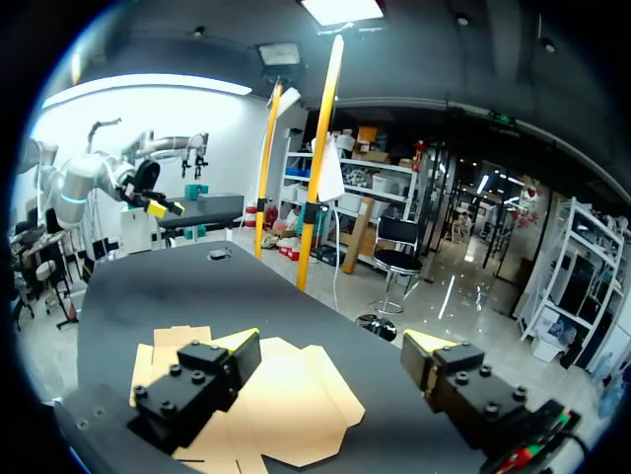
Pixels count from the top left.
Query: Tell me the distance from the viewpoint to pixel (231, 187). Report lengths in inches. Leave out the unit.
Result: 122.2
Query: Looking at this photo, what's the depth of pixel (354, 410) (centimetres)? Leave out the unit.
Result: 27.7
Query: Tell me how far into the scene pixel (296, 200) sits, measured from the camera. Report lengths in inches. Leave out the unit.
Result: 133.1
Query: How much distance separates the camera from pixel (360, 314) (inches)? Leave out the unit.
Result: 72.4
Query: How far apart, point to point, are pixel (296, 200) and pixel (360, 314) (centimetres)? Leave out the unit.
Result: 227.9
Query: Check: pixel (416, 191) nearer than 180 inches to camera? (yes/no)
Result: Yes.
